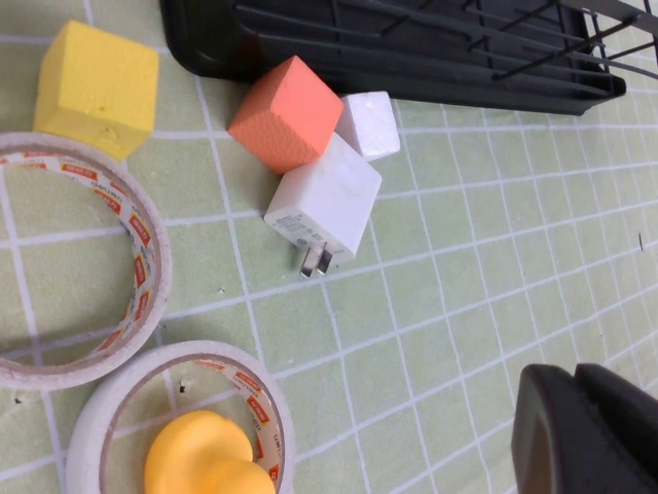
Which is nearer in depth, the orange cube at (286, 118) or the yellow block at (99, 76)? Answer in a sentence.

The yellow block is in front.

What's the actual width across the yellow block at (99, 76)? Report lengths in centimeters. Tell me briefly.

The yellow block at (99, 76): about 4.8 cm.

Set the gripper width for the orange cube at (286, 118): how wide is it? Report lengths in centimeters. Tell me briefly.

Looks like 4.8 cm.

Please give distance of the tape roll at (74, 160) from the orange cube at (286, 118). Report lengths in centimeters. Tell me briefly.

9.5 cm

